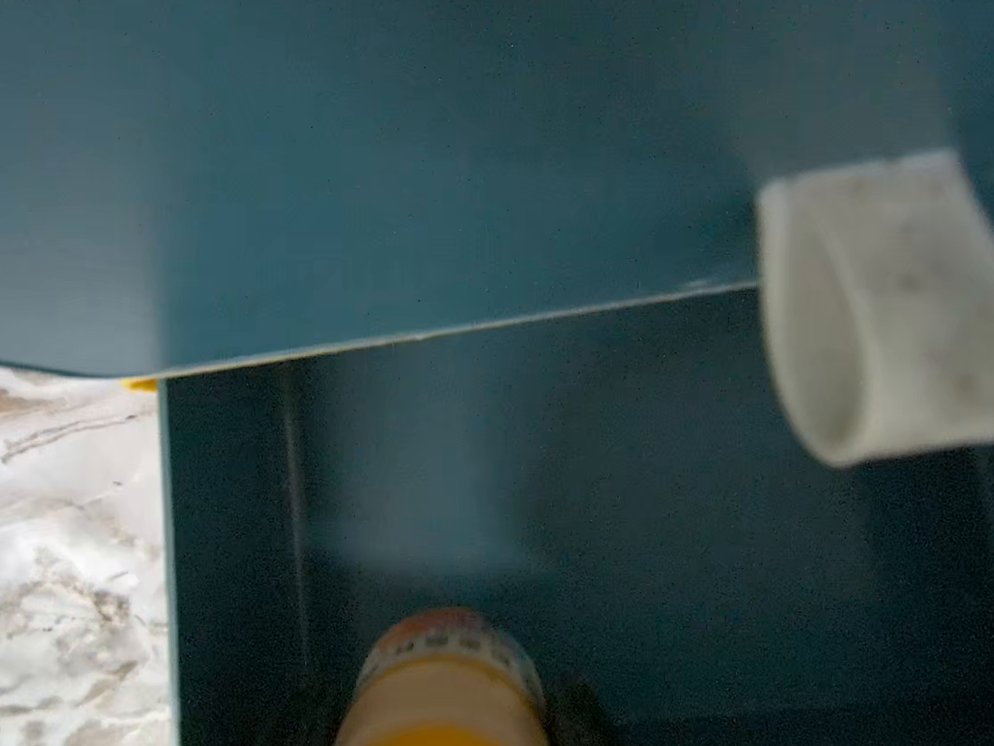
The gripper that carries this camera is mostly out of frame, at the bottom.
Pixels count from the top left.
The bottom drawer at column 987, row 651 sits 6 inches from the camera.
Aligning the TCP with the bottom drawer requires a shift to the right.
